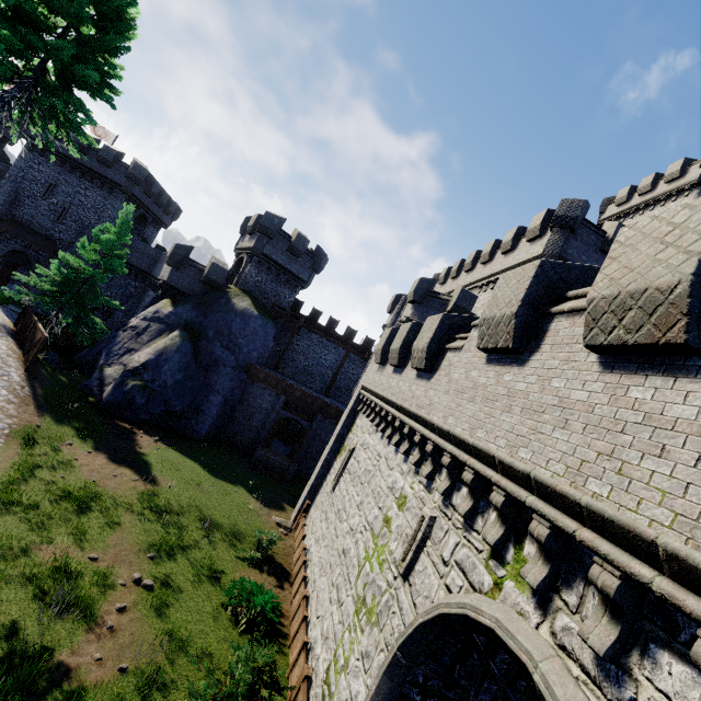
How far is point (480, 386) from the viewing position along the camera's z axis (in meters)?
7.48

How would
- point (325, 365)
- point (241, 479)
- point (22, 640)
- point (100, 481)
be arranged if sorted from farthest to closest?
point (325, 365) → point (241, 479) → point (100, 481) → point (22, 640)

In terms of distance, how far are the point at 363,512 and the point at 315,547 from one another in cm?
427

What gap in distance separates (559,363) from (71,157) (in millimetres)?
45658

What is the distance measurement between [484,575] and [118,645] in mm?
9207

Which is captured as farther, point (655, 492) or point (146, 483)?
point (146, 483)

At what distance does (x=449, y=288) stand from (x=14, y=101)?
31.3 meters

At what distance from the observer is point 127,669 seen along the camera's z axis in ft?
27.0

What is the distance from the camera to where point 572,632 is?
3986 mm

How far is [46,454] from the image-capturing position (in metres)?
14.3

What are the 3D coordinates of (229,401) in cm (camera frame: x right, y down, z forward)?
(-870, 366, 2519)

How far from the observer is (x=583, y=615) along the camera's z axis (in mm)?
3971

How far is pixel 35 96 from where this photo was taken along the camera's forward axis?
14242mm

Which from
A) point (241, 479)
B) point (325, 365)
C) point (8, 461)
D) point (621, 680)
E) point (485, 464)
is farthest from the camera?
point (325, 365)

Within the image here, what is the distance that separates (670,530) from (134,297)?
42.1 meters

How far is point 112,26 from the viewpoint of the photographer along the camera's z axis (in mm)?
14766

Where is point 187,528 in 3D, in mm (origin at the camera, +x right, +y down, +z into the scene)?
(-6606, 7228, 14234)

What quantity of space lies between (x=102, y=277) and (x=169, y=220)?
2615 cm

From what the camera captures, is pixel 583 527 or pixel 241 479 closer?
pixel 583 527

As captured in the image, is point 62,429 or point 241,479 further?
point 241,479

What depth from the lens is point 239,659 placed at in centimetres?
866

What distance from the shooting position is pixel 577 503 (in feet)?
13.4

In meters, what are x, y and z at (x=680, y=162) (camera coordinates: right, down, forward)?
(29.00, -16.50, 30.78)
